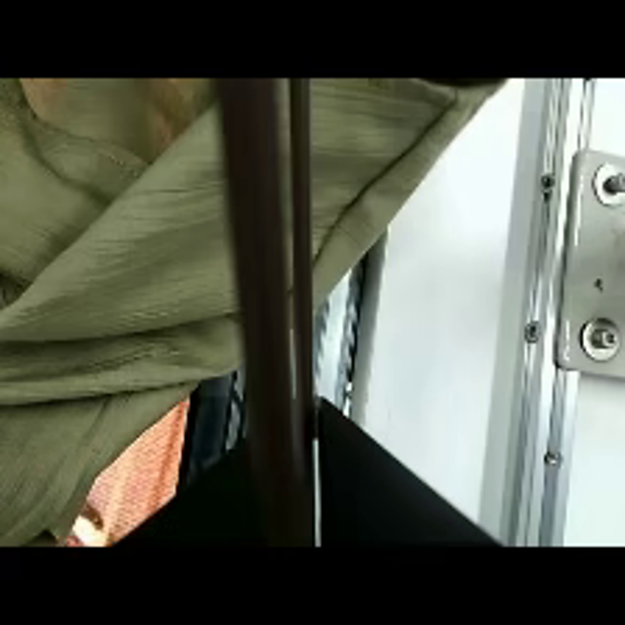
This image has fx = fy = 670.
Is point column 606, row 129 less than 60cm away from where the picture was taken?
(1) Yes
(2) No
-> 1
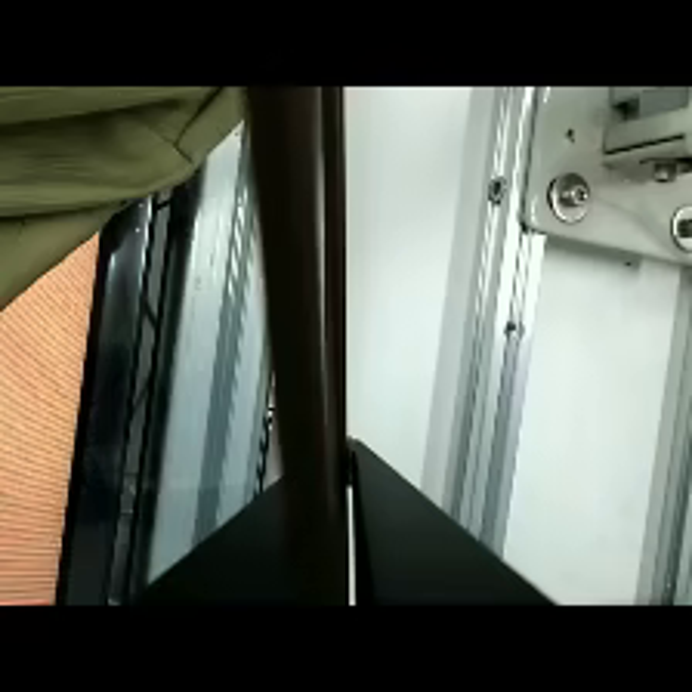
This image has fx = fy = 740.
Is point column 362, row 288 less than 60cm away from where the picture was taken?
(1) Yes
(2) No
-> 1
